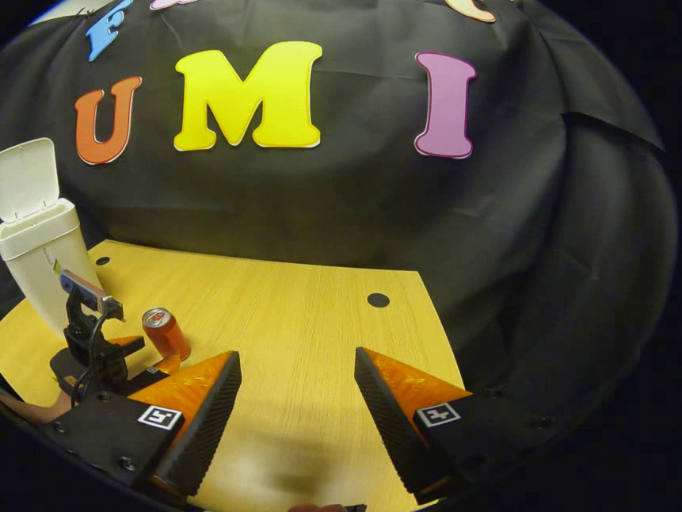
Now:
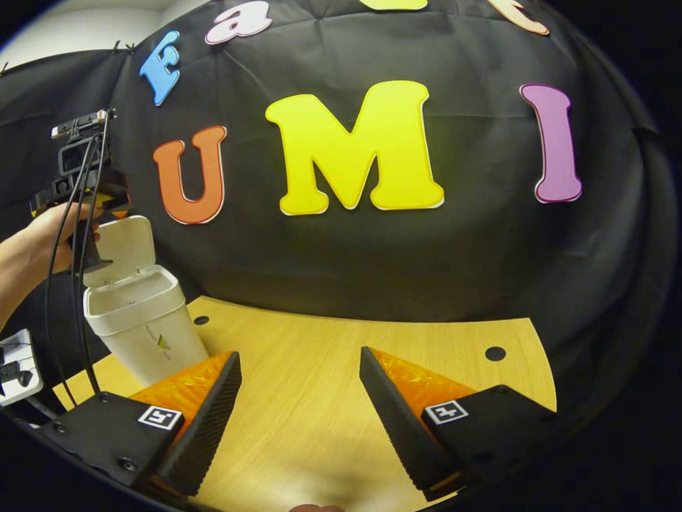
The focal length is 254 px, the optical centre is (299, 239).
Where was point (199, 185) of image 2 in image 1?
[109, 128]
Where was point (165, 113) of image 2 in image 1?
[95, 67]
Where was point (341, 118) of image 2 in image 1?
[238, 69]
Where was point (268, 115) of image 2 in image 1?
[177, 66]
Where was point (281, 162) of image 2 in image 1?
[180, 105]
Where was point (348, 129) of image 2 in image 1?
[242, 78]
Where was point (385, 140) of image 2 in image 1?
[272, 88]
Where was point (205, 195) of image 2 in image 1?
[113, 137]
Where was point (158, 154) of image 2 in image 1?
[79, 103]
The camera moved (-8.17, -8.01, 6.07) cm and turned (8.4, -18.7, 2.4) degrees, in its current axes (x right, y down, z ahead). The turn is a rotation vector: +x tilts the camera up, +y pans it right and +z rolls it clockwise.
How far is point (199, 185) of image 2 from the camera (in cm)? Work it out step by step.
Match in image 1: (109, 128)
Lens distortion: too large to triangulate
Depth by eye ≈ 65.1 cm
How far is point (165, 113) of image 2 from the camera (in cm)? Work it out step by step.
Match in image 1: (95, 67)
Lens distortion: too large to triangulate
Depth by eye ≈ 61.1 cm
